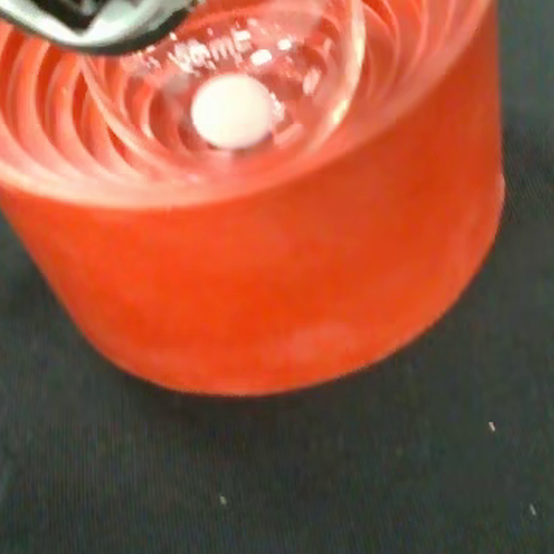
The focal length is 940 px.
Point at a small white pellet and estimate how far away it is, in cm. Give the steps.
Position in the image: (235, 112)
Edge pixels: (191, 112), (273, 112)
Apparent size = 273 − 191 = 82 px
Physical size ≈ 1.3 cm
Distance from the camera = focal length × physical size ÷ apparent size = 940 × 1.3 ÷ 82 = 14.9 cm
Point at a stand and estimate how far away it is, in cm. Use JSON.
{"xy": [261, 261], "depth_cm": 14.1}
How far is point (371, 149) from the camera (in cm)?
13.2
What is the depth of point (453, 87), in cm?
13.7
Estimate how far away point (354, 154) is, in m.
0.130
